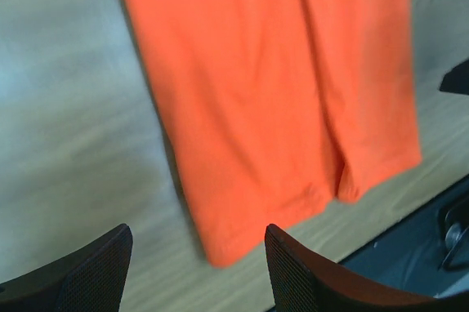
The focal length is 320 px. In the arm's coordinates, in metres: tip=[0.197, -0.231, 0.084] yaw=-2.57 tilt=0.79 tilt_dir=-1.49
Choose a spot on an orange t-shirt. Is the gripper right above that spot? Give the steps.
Orange t-shirt: at (283, 89)
Going straight down, the gripper lands at: (155, 201)
Error right in the image ≈ 0.093 m
Error up in the image ≈ 0.074 m
Image right, in the arm's axes = (cos(yaw), sin(yaw)) = (cos(-2.57), sin(-2.57)) = (-0.841, -0.541)
Image up, in the arm's axes = (-sin(yaw), cos(yaw)) = (0.541, -0.841)
Move = error right * image right + error up * image up = 0.093 * (-0.841, -0.541) + 0.074 * (0.541, -0.841) = (-0.038, -0.113) m
New position = tip + move = (0.197, -0.231) + (-0.038, -0.113) = (0.159, -0.344) m
Length of the move = sqrt((-0.038)^2 + (-0.113)^2) = 0.119 m
Lined up (within 0.02 m)? 0.119 >= 0.02, so no
